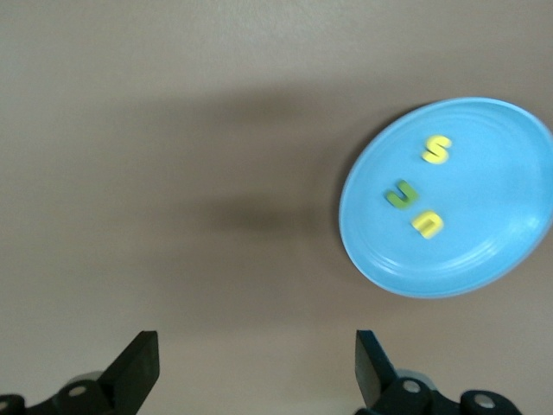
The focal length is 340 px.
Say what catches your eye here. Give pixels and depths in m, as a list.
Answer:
- blue plate [484,260]: 0.336 m

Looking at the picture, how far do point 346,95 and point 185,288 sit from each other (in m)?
0.25

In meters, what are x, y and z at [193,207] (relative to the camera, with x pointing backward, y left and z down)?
(-0.321, 0.082, -0.003)

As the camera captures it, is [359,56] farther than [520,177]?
No

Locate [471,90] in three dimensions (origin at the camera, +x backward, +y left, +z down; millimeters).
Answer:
(-282, -163, -103)

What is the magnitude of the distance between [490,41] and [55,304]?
49.0cm

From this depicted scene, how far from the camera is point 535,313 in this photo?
0.39m

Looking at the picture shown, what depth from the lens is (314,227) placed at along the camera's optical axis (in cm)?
33.3

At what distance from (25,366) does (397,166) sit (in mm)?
484

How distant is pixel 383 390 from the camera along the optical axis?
0.11 m

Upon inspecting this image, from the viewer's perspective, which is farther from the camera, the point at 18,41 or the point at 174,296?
the point at 174,296

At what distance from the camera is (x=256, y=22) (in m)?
0.26

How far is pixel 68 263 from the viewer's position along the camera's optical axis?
1.130 ft

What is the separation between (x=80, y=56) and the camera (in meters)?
0.27

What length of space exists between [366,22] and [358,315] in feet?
0.96

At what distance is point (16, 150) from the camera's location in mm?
295

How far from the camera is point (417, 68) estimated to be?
0.27 m

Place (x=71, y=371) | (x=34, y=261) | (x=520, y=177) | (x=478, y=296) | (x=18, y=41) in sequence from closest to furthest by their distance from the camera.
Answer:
1. (x=18, y=41)
2. (x=520, y=177)
3. (x=34, y=261)
4. (x=478, y=296)
5. (x=71, y=371)
